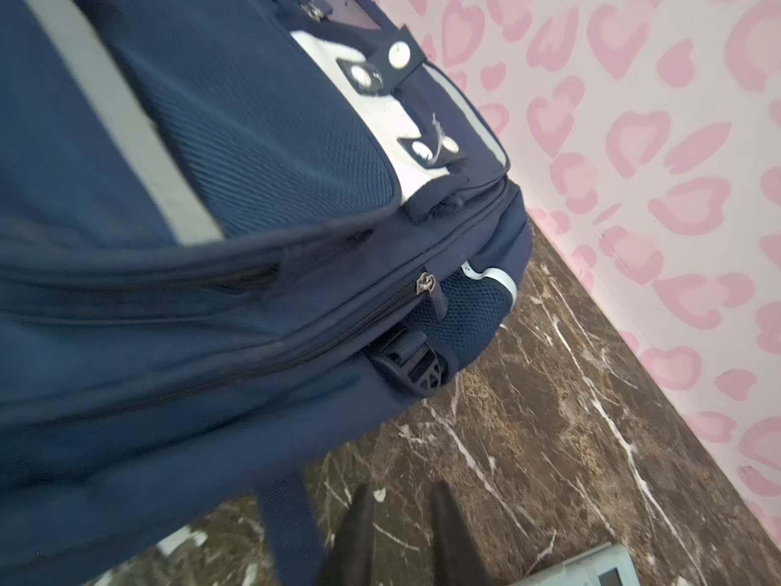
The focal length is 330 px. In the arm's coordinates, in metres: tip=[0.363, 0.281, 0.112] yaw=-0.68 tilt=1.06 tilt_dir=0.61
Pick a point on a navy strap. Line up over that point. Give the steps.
Navy strap: at (284, 507)
Going straight down, the gripper lands at: (308, 489)
Gap right in the picture: about -0.012 m
Gap up in the picture: about -0.008 m
Picture right, in the arm's axes = (cos(yaw), sin(yaw)) = (cos(-0.68), sin(-0.68)) = (0.778, -0.629)
Picture up, in the arm's axes = (-sin(yaw), cos(yaw)) = (0.629, 0.778)
Move = gap right * picture right + gap up * picture up = -0.012 * (0.778, -0.629) + (-0.008) * (0.629, 0.778) = (-0.014, 0.001) m
Target = tip + move = (0.363, 0.281) + (-0.014, 0.001) = (0.349, 0.282) m
Length of the move = sqrt((-0.014)^2 + 0.001^2) = 0.014 m
Lined up before moving (within 0.02 m)? 0.014 < 0.02, so yes
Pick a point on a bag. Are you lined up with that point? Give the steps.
Bag: at (233, 233)
Going straight down, the gripper lands at: (308, 489)
Gap right in the picture: about -0.056 m
Gap up in the picture: about 0.052 m
Picture right, in the arm's axes = (cos(yaw), sin(yaw)) = (cos(-0.68), sin(-0.68)) = (0.778, -0.629)
Picture up, in the arm's axes = (-sin(yaw), cos(yaw)) = (0.629, 0.778)
Move = gap right * picture right + gap up * picture up = -0.056 * (0.778, -0.629) + 0.052 * (0.629, 0.778) = (-0.011, 0.076) m
Target = tip + move = (0.363, 0.281) + (-0.011, 0.076) = (0.352, 0.357) m
Length of the move = sqrt((-0.011)^2 + 0.076^2) = 0.077 m
Lined up (within 0.02 m)? 0.077 >= 0.02, so no
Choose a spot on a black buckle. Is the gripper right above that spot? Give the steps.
Black buckle: at (411, 373)
Going straight down, the gripper lands at: (308, 489)
Gap right in the picture: about 0.023 m
Gap up in the picture: about 0.042 m
Picture right, in the arm's axes = (cos(yaw), sin(yaw)) = (cos(-0.68), sin(-0.68)) = (0.778, -0.629)
Picture up, in the arm's axes = (-sin(yaw), cos(yaw)) = (0.629, 0.778)
Move = gap right * picture right + gap up * picture up = 0.023 * (0.778, -0.629) + 0.042 * (0.629, 0.778) = (0.044, 0.018) m
Target = tip + move = (0.363, 0.281) + (0.044, 0.018) = (0.407, 0.299) m
Length of the move = sqrt(0.044^2 + 0.018^2) = 0.048 m
Lined up (within 0.02 m)? 0.048 >= 0.02, so no
